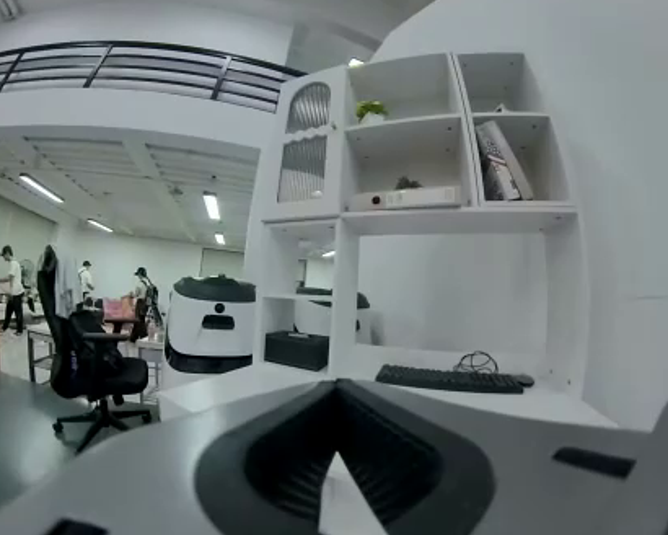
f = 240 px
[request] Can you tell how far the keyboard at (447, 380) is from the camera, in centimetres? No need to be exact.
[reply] 65
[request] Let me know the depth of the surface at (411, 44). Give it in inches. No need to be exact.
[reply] 66
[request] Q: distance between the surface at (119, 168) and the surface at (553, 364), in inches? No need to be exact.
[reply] 190
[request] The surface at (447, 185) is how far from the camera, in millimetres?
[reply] 867
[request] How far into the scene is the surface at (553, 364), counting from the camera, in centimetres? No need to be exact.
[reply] 61
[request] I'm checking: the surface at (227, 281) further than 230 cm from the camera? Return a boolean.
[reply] false
